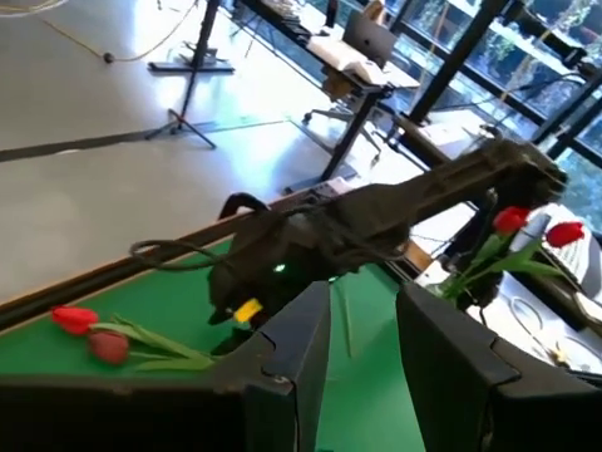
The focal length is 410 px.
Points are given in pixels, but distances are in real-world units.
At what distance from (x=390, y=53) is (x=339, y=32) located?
1.202 ft

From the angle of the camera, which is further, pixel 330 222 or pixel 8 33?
pixel 8 33

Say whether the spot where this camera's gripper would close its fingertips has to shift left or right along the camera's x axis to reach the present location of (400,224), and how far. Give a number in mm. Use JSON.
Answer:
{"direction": "right", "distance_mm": 89}

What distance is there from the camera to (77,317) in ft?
1.534

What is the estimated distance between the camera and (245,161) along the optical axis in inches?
96.62

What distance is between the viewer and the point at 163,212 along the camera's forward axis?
187.1cm

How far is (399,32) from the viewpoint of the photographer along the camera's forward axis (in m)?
3.234

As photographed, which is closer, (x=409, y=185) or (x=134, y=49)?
(x=409, y=185)

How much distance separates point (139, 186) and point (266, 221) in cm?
169.6

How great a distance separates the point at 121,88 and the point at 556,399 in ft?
9.079

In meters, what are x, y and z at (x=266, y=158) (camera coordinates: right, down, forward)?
(-0.214, -0.421, 2.569)

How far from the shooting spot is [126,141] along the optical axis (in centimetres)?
212.6

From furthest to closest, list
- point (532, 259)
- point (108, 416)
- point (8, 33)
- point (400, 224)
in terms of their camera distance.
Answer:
1. point (8, 33)
2. point (532, 259)
3. point (400, 224)
4. point (108, 416)

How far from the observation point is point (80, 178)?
1813 mm

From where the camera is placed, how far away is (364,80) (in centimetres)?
197.6

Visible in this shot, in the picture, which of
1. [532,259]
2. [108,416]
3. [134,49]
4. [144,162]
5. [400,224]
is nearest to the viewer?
[108,416]

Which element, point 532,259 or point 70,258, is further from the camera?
point 70,258

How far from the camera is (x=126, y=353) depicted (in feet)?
1.554

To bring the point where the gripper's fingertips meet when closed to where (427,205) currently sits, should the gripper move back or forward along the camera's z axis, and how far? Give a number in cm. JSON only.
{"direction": "forward", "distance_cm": 31.8}

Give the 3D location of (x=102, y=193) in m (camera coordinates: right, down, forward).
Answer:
(-0.864, -0.139, 1.798)

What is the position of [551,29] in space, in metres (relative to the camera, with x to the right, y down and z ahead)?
(0.645, -0.506, 1.017)

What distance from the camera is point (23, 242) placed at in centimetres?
148.0

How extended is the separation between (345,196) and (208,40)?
306.6 cm

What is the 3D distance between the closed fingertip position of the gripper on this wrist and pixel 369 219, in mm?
317

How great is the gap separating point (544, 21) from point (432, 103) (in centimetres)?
32.8

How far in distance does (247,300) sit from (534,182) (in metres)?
0.356

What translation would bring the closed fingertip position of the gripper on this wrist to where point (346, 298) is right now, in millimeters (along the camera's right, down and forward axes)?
(67, 108, 610)
